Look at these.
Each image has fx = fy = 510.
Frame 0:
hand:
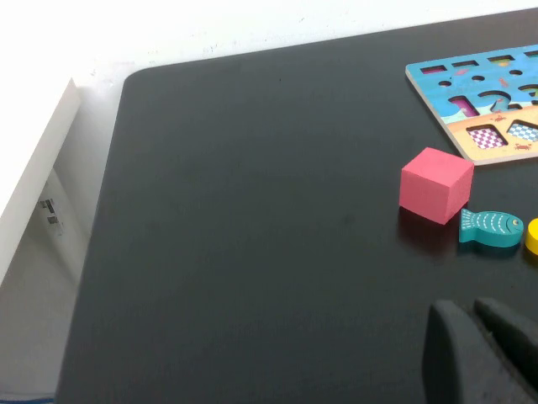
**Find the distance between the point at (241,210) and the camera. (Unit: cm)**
35cm.

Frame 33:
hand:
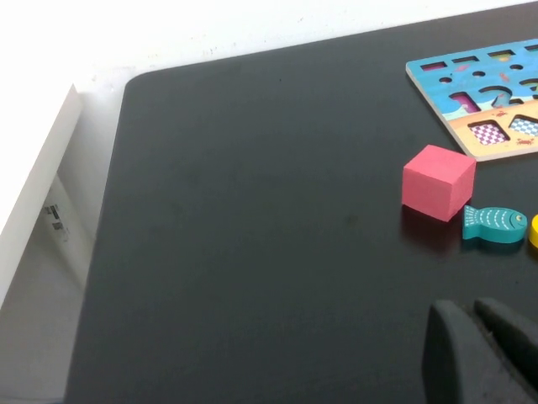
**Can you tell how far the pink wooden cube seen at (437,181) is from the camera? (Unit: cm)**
31cm.

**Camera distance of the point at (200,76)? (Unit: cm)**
54cm.

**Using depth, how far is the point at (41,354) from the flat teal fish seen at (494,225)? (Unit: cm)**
58cm.

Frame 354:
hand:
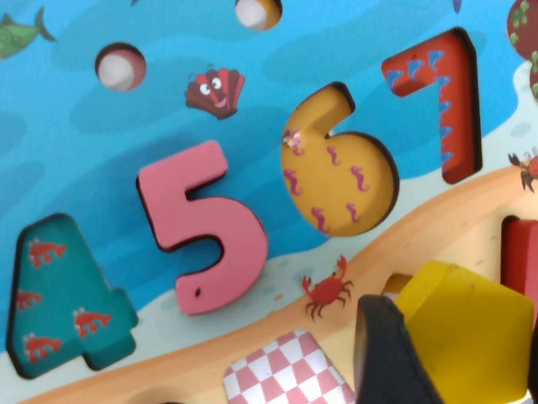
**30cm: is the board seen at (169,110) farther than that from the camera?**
No.

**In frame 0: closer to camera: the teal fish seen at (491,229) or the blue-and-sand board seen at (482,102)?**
The teal fish.

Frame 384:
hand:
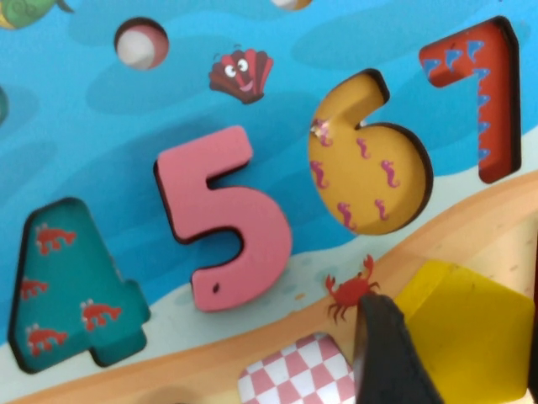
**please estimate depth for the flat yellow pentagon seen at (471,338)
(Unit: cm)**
11cm.

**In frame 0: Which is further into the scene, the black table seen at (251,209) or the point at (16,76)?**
The point at (16,76).

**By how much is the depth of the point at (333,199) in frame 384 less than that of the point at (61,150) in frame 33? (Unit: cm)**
38cm.

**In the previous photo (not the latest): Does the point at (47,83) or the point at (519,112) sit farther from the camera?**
The point at (519,112).

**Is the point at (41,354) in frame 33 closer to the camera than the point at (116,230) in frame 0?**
No.

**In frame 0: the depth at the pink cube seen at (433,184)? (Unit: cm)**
31cm.

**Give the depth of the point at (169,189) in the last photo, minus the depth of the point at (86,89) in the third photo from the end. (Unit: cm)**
-48cm.

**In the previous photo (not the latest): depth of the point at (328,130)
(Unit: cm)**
14cm.

